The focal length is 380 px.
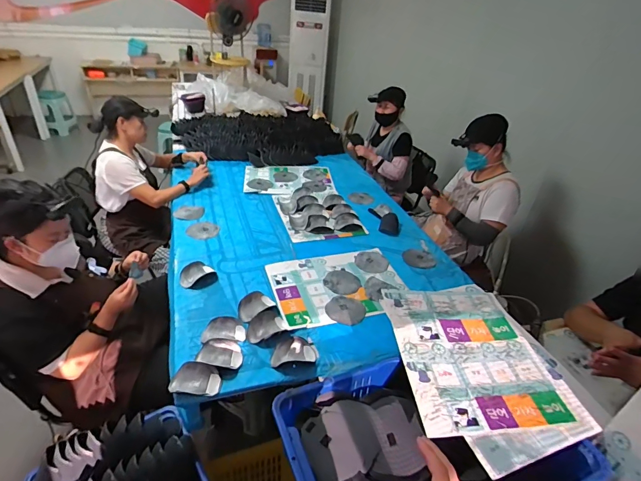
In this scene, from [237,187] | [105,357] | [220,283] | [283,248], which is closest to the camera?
[105,357]

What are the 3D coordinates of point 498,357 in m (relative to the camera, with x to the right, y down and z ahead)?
(0.523, 0.345, 1.115)

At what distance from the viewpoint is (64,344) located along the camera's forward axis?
4.002 ft

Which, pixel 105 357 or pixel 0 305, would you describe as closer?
pixel 0 305

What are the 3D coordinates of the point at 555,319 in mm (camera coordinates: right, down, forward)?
(921, 311, 1488)

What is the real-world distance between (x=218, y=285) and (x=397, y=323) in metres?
0.742

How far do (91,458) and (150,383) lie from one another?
318 millimetres

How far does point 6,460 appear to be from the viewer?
1.720m

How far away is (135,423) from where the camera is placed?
1.130 m

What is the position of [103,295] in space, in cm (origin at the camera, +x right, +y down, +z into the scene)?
(-78.0, 19.8, 136.4)

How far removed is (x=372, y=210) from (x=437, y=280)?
1.909 feet

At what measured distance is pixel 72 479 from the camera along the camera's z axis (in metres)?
1.019

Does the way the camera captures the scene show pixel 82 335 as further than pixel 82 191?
No

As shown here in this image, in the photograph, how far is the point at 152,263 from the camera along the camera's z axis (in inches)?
80.34

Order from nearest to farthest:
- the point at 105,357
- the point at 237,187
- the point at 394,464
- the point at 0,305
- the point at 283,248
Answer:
the point at 394,464, the point at 0,305, the point at 105,357, the point at 283,248, the point at 237,187

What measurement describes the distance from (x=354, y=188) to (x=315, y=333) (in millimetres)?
1226

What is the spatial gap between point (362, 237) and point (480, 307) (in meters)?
0.735

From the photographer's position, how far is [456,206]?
2161mm

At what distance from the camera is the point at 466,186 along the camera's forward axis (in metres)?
2.138

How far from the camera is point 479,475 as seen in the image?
86.2 centimetres

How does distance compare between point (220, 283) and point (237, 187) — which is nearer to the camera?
point (220, 283)

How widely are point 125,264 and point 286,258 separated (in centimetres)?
63.7

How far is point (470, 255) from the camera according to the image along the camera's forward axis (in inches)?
89.80
